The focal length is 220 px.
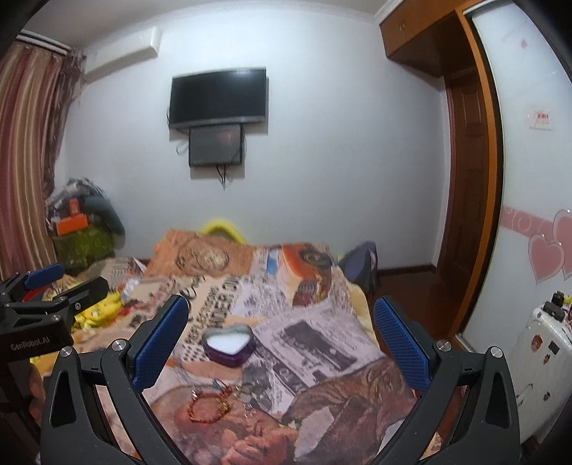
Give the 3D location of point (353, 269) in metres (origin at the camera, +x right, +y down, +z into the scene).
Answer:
(0.547, 0.241, 1.544)

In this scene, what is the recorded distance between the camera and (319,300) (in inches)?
23.42

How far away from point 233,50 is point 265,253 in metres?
1.58

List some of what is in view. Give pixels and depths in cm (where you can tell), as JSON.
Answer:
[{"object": "smaller screen", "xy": [215, 145], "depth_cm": 141.0}, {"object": "white wall", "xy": [322, 161], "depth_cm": 156.4}, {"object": "wooden door", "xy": [465, 179]}, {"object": "bed", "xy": [304, 286], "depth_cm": 66.2}, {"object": "air conditioner", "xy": [122, 54]}, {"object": "dark television", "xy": [218, 97], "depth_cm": 130.8}]

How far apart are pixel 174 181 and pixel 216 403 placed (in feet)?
5.27

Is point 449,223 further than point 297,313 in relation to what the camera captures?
Yes

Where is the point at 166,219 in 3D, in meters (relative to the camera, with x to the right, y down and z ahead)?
(-0.895, -0.136, 1.601)

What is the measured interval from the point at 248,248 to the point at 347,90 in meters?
1.43

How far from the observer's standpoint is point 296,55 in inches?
51.10

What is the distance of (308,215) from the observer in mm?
1678

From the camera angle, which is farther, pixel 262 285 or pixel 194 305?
pixel 262 285

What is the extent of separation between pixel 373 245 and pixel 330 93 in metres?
1.21

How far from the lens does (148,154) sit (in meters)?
1.44

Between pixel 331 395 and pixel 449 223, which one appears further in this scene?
pixel 449 223

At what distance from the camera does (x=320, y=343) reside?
15.38 inches

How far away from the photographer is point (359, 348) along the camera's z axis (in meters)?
0.36

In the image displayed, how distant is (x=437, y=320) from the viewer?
1.22 metres

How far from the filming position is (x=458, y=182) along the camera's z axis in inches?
57.50
